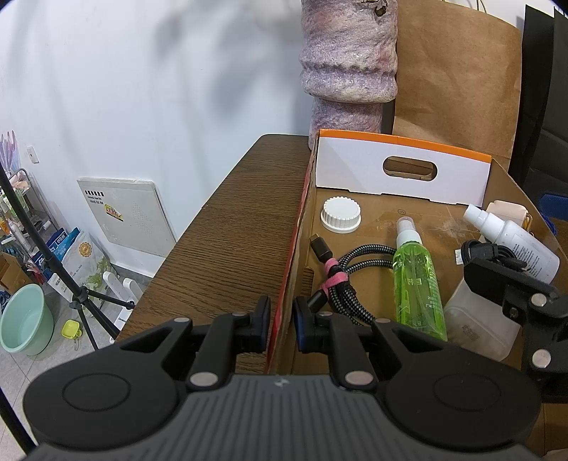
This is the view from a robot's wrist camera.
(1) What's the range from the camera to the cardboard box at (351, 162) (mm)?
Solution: About 278 millimetres.
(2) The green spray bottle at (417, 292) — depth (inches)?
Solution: About 6.4 inches.
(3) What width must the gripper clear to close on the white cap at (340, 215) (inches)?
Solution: About 1.5 inches.
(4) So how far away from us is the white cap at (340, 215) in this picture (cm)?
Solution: About 24.5 centimetres.
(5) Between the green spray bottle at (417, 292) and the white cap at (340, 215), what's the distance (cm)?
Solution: About 10.8 centimetres.
